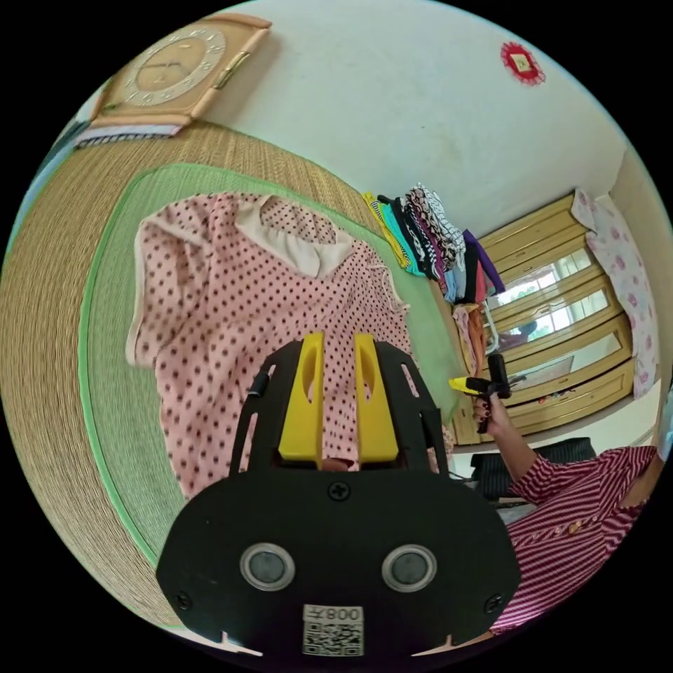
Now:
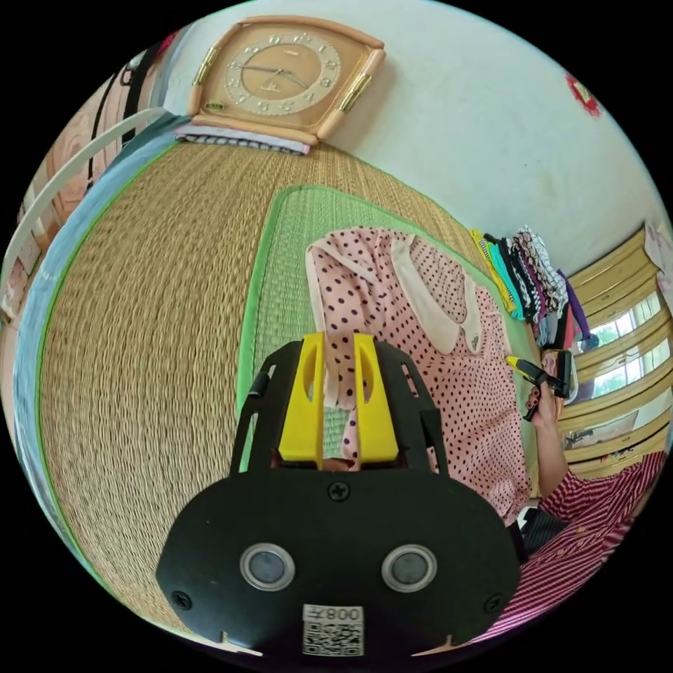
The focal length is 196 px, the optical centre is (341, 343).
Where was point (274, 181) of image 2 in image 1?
[135, 168]
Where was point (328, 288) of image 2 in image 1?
[149, 256]
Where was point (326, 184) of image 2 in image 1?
[184, 160]
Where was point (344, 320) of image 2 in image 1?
[161, 282]
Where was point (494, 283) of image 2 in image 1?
[386, 241]
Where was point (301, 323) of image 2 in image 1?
[125, 293]
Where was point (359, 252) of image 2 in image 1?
[190, 218]
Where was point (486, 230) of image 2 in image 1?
[380, 191]
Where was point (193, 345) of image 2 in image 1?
[54, 329]
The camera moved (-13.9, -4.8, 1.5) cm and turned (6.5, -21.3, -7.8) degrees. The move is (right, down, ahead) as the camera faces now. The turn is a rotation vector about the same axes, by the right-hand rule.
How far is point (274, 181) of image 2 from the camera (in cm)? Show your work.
Same point in image 1: (135, 168)
Lens distortion: too large to triangulate
Estimated depth ≈ 28.3 cm
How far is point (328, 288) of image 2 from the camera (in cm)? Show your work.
Same point in image 1: (149, 256)
Lens distortion: too large to triangulate
Estimated depth ≈ 24.1 cm
